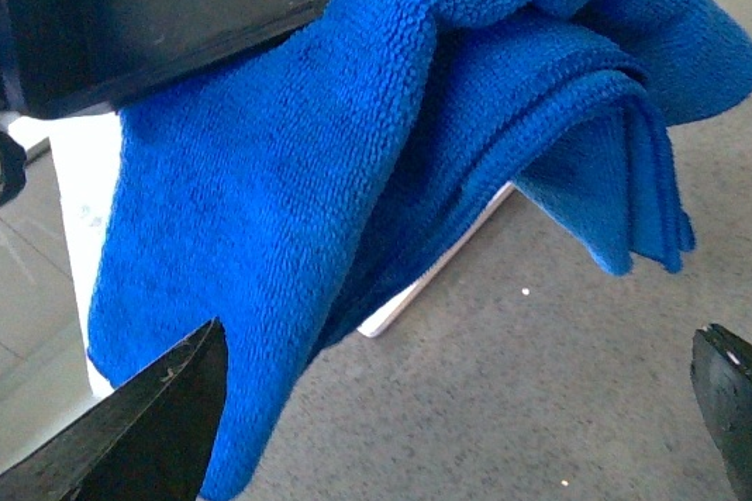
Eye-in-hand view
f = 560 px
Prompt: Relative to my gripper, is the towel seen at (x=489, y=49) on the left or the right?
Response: Right

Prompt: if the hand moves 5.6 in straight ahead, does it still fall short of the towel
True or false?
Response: False

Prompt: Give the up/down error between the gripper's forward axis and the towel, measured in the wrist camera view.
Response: Up 1.4 in

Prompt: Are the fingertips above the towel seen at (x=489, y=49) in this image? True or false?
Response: False

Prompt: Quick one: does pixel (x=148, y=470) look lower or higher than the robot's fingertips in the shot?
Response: Lower

